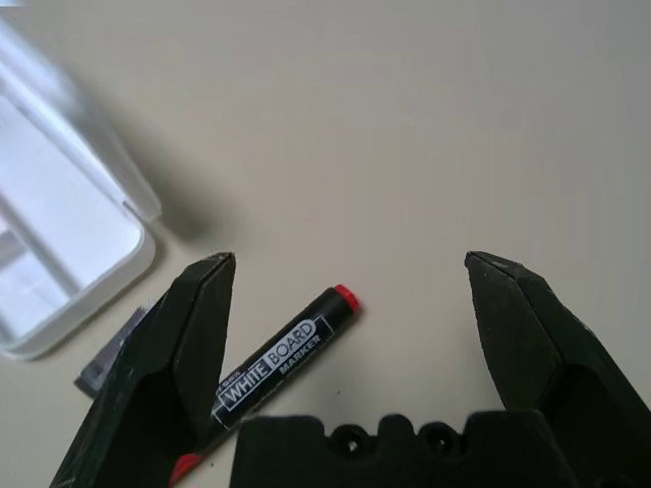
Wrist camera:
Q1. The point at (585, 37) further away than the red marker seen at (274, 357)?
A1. Yes

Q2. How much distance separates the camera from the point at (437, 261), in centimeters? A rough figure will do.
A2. About 21 cm

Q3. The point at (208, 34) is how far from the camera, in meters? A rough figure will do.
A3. About 0.31 m

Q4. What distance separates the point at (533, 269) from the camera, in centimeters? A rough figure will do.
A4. About 20 cm

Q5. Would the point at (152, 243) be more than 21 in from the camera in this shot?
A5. No

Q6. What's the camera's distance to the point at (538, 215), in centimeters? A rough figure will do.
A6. About 22 cm

